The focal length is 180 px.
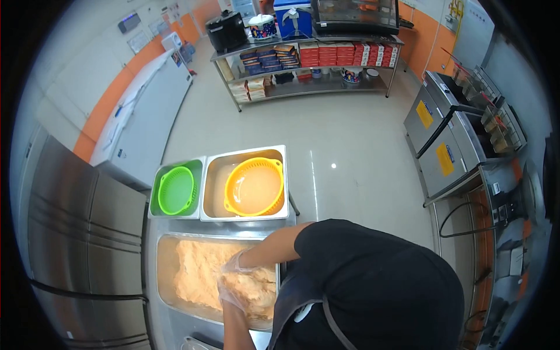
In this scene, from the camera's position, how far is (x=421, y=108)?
1140 millimetres

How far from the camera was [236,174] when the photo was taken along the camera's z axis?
0.64 metres

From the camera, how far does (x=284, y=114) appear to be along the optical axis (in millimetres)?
2037

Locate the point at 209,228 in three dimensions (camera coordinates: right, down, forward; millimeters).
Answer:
(-292, 197, 639)

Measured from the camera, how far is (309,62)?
1.51 m

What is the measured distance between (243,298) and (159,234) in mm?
487

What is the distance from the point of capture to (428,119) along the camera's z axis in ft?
3.56

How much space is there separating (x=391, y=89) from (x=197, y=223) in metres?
2.41

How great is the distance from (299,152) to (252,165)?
1.16 metres

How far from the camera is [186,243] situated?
640 mm

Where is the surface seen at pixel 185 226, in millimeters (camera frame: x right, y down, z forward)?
(-409, 201, 640)

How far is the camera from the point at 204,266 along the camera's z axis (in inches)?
24.60

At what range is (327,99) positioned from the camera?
2.02 m

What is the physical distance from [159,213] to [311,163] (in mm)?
1472

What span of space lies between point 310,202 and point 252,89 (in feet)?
4.54

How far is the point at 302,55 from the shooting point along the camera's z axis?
57.35 inches

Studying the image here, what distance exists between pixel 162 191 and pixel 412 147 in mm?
2124

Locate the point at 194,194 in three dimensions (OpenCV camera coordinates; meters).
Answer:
(-0.360, 0.068, 0.653)
